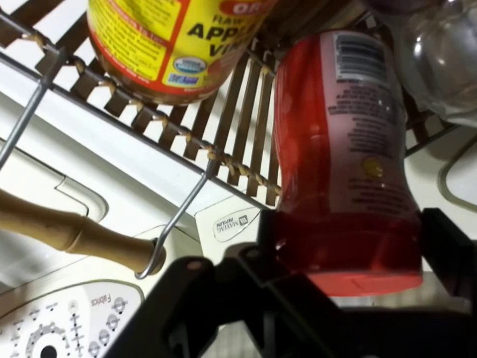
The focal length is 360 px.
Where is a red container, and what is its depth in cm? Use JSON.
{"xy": [342, 149], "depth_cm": 15.2}
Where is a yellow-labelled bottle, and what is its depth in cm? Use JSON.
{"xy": [178, 44], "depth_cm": 13.8}
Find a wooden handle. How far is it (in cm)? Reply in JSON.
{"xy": [70, 232], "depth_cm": 19.0}
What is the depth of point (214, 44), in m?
0.139
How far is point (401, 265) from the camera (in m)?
0.137
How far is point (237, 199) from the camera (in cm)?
39.3
